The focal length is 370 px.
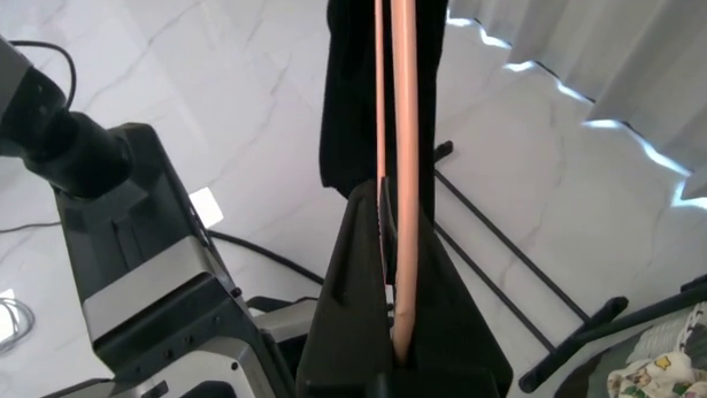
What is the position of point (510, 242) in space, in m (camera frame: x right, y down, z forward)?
(0.506, 0.138, 1.201)

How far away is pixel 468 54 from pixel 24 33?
2143 mm

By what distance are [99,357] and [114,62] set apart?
68.09 inches

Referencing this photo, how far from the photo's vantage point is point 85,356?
3.440 ft

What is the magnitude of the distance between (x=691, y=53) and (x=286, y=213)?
4.116 feet

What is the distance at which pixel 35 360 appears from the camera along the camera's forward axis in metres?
1.054

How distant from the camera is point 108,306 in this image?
1.296ft

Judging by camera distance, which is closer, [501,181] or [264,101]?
[501,181]

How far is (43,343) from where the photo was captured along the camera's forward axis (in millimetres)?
1075

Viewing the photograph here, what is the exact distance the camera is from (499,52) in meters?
1.612

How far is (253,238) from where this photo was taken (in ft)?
4.041

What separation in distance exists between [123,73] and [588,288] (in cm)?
199.2

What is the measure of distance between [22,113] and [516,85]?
1576 millimetres

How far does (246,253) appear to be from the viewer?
1209mm

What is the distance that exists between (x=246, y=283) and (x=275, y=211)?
0.262 m

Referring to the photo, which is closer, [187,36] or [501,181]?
[501,181]

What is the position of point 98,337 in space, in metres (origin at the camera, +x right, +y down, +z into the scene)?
(-0.266, 0.145, 0.380)

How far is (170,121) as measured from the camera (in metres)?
1.491

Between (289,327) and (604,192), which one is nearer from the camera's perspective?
(289,327)

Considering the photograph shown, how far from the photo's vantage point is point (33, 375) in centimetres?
103.5

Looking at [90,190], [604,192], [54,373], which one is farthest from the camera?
[604,192]

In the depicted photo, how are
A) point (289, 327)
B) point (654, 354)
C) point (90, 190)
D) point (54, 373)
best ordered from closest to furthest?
1. point (90, 190)
2. point (654, 354)
3. point (289, 327)
4. point (54, 373)

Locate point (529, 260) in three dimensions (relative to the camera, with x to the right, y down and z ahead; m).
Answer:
(0.552, 0.193, 1.170)
